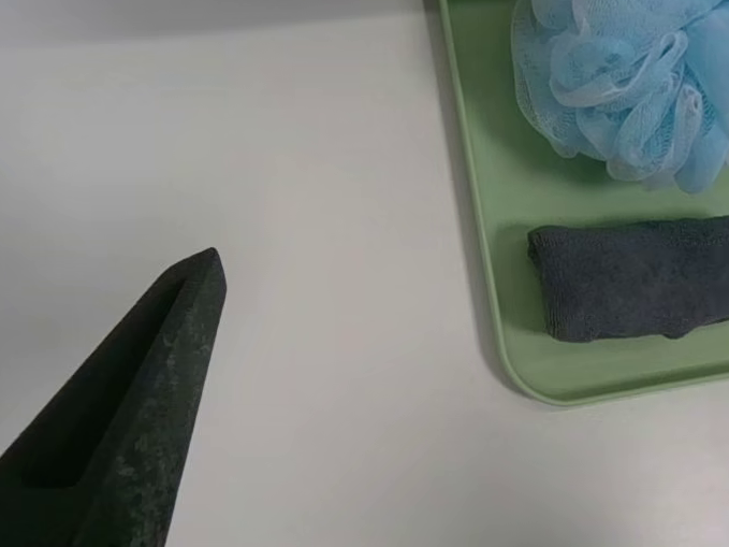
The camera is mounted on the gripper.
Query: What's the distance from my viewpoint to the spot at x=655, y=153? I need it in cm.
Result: 29.5 cm
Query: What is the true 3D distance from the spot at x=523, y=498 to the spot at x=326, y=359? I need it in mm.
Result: 122 mm
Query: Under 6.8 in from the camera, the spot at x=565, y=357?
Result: No
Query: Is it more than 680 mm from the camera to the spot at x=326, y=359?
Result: No
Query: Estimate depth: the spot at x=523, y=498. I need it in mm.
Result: 343 mm
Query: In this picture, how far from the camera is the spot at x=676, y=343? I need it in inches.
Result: 14.0 in
